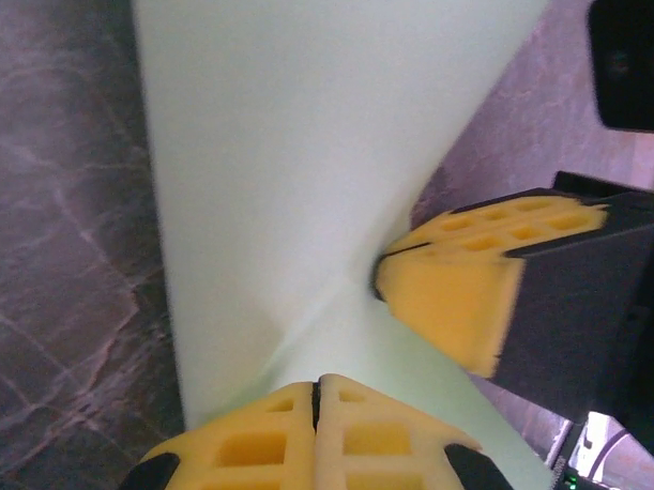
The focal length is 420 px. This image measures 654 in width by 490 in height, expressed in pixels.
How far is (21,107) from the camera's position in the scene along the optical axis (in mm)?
59

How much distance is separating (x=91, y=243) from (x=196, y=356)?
32 mm

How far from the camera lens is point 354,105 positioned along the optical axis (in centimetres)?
11.2

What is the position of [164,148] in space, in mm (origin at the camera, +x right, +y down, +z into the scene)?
(-29, -18, 75)

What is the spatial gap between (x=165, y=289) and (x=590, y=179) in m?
0.152

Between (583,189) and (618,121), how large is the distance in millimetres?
27

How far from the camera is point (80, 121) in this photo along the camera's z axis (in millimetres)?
65

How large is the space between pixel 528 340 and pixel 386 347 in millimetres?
49

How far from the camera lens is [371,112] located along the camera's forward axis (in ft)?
0.390

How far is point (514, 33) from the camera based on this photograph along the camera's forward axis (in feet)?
0.597

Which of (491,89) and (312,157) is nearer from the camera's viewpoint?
(312,157)

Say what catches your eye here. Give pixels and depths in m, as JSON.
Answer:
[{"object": "sheet", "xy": [303, 146], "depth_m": 0.100}]

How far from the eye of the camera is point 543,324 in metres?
0.108

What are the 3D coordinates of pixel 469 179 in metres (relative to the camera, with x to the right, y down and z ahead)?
(0.058, -0.027, 0.171)

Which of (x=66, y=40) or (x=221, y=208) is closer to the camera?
(x=66, y=40)

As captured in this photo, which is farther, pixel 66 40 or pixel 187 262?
pixel 187 262

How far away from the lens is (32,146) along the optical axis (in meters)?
0.061

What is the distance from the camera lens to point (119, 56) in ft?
0.222
